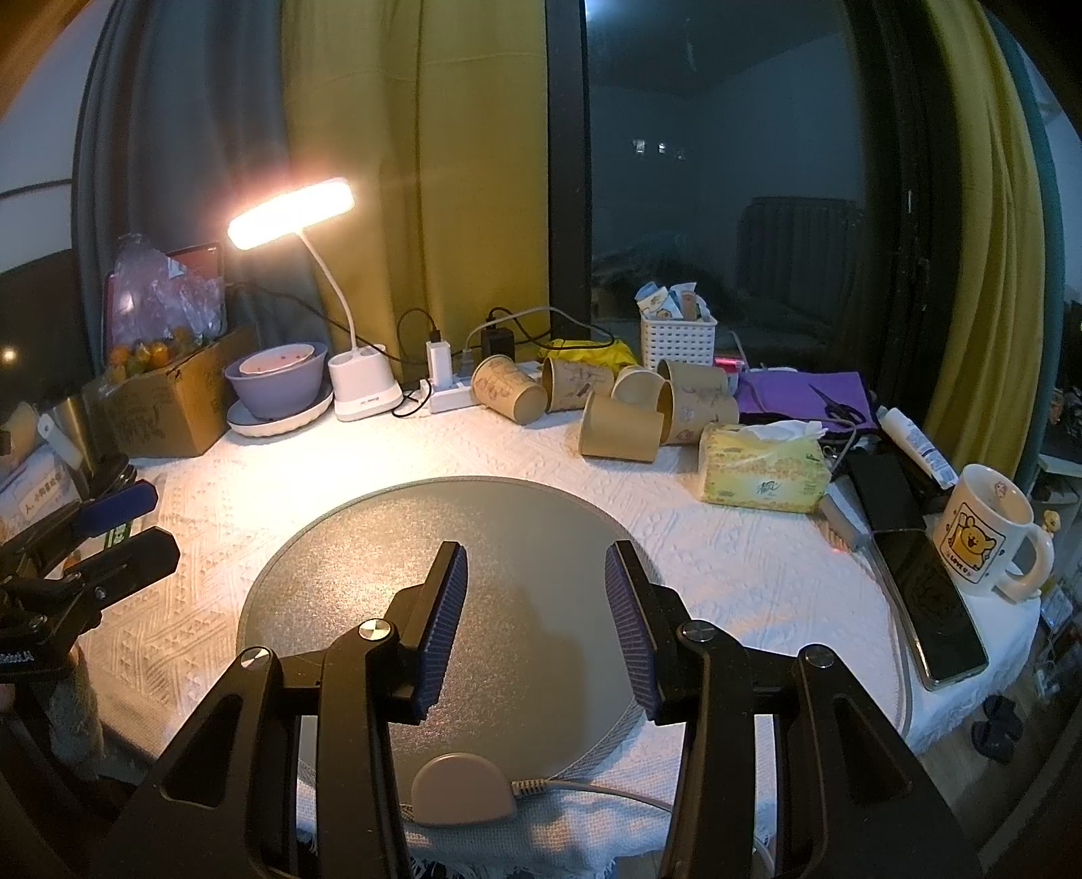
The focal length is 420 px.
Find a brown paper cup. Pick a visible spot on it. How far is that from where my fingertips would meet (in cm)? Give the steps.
Where the fingertips would meet: at (539, 558), depth ≈ 12.9 cm
Brown paper cup: at (505, 389), depth ≈ 50.1 cm
Forward = object depth - fingertip depth = 50.1 - 12.9 = 37.2 cm
Right of the fingertips ≈ -3.8 cm
Down from the fingertips ≈ -10.2 cm
Total distance = sqrt(forward^2 + right^2 + down^2) = sqrt(37.2^2 + (-3.8)^2 + (-10.2)^2) = 38.8 cm
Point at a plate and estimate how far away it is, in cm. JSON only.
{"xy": [238, 416], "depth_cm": 50.5}
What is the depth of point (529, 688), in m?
0.212
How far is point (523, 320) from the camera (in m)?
0.590
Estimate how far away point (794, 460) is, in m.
0.318
